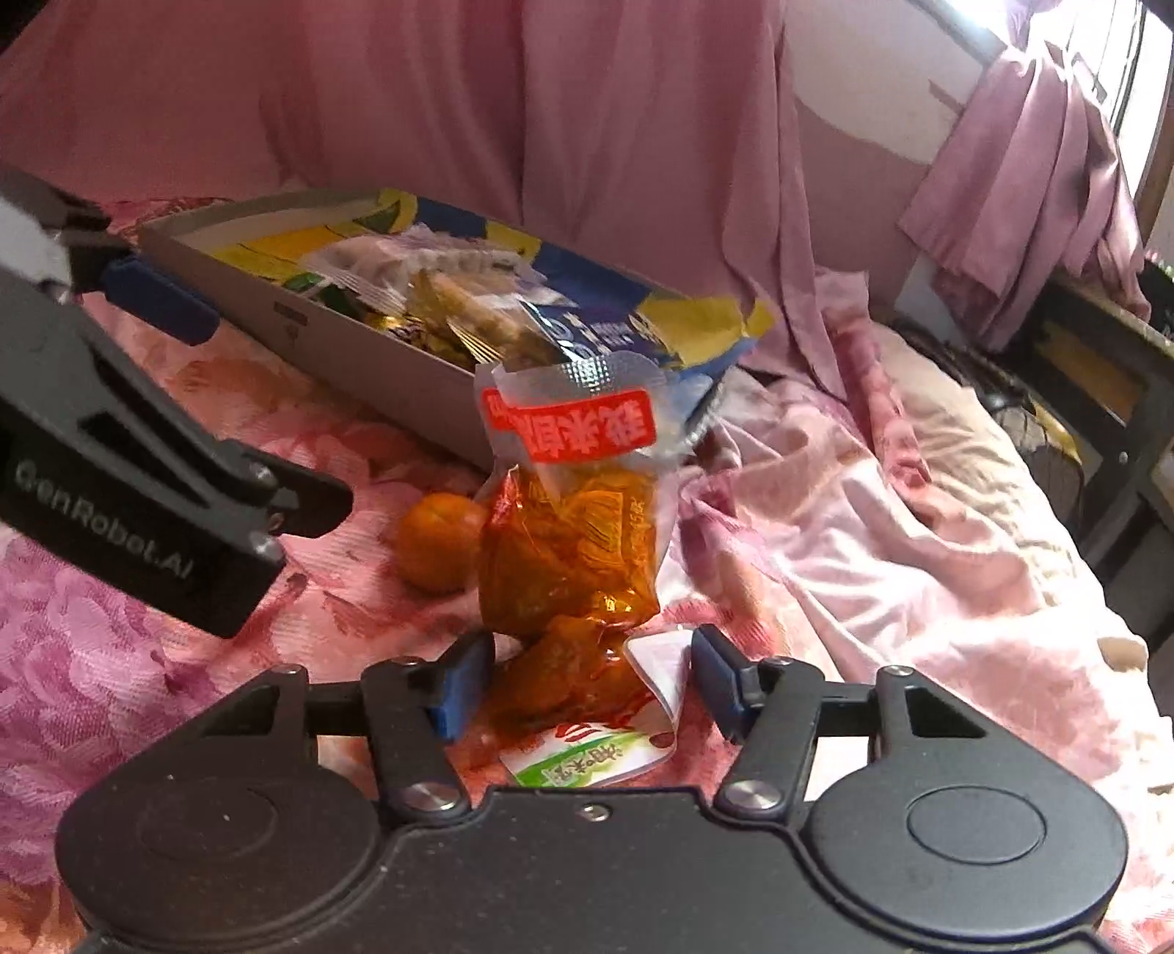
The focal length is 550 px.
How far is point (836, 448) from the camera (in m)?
0.305
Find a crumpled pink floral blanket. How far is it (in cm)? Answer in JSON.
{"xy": [843, 529], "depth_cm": 26.8}
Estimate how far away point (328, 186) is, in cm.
44.2
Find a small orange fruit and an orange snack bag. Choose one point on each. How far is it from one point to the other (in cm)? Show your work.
Small orange fruit: at (439, 541), depth ≈ 16.6 cm
Orange snack bag: at (569, 543), depth ≈ 13.6 cm
Difference across the image ≈ 4.2 cm
Depth difference = 16.6 − 13.6 = 3.0 cm
Total distance = √(difference across the image² + depth difference²) = √(4.2² + 3.0²) = 5.2 cm
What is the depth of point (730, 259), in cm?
50.2
